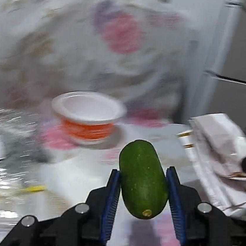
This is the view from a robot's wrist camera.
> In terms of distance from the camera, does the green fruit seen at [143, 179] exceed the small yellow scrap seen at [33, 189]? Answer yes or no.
no
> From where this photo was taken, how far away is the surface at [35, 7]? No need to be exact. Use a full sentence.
From the look of it, the surface at [35, 7] is 0.30 m from the camera.
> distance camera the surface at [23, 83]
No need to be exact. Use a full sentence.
Seen from the camera, the surface at [23, 83] lies at a depth of 0.35 m.
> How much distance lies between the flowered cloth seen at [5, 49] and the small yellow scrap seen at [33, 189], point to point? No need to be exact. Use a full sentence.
Taking depth into account, the flowered cloth seen at [5, 49] and the small yellow scrap seen at [33, 189] are 0.28 m apart.
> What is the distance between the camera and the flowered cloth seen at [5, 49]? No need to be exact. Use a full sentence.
From where the picture was taken, the flowered cloth seen at [5, 49] is about 0.30 m away.
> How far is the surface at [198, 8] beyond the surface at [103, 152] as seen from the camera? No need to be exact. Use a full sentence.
The range offset of the surface at [198, 8] beyond the surface at [103, 152] is 0.17 m.
